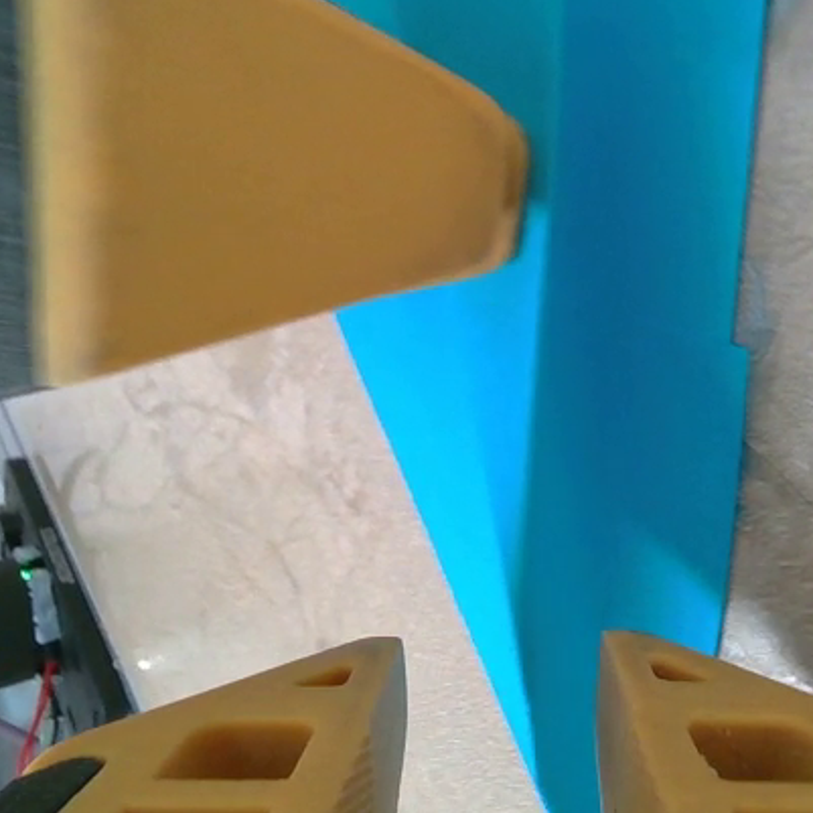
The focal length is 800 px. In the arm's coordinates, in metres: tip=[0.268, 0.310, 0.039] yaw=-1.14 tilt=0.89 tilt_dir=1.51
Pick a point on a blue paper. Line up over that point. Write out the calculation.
Blue paper: pixel (558, 396)
Where the gripper would land: (648, 612)
Offset right in the picture ~ -0.018 m
Offset up in the picture ~ 0.029 m
Picture right, in the arm's axes = (cos(yaw), sin(yaw)) = (cos(-1.14), sin(-1.14)) = (0.418, -0.909)
Picture up, in the arm's axes = (-sin(yaw), cos(yaw)) = (0.909, 0.418)
Move = offset right * picture right + offset up * picture up = -0.018 * (0.418, -0.909) + 0.029 * (0.909, 0.418) = (0.019, 0.028) m
Goal = tip + move = (0.268, 0.310) + (0.019, 0.028) = (0.287, 0.338) m
Length of the move = sqrt(0.019**2 + 0.028**2) = 0.034 m
Lined up to begin with (within 0.02 m)? 0.034 >= 0.02, so no
